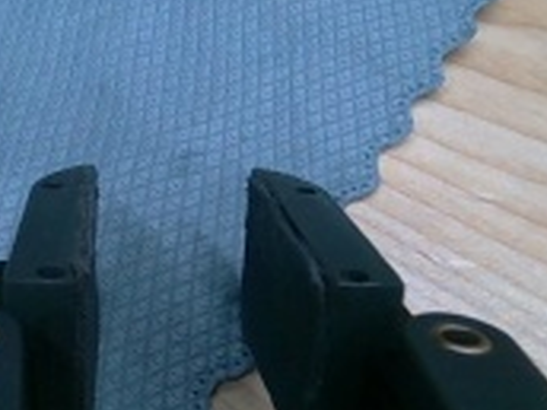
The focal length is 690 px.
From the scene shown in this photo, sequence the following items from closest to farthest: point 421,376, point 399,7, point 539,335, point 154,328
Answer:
point 421,376, point 154,328, point 539,335, point 399,7

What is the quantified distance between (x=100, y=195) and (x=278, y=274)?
1.28 inches

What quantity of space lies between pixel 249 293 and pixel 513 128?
0.072 metres

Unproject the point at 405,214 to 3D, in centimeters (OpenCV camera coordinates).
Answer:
(2.2, 0.2, 12.8)

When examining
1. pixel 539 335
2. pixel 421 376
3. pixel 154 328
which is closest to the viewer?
pixel 421 376

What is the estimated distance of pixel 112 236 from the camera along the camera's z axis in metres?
0.099

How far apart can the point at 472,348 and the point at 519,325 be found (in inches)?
2.09

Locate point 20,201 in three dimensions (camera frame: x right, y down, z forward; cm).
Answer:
(-3.8, -0.1, 9.9)

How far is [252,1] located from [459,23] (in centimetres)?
4.1

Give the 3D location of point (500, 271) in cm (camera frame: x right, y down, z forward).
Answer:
(3.6, 1.1, 12.5)

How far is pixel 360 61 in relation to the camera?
131 mm

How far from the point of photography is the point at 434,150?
136 mm

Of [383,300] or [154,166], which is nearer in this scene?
[383,300]

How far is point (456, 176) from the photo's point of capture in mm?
134

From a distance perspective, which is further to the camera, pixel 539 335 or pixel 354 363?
pixel 539 335

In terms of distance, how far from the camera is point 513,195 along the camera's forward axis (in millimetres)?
134

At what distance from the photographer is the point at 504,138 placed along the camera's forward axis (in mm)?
140

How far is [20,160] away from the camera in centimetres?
10.4

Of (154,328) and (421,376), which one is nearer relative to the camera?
(421,376)

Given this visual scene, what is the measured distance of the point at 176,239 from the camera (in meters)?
0.101

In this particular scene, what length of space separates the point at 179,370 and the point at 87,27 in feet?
0.231

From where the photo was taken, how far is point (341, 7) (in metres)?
0.141

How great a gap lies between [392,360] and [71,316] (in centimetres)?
3.2
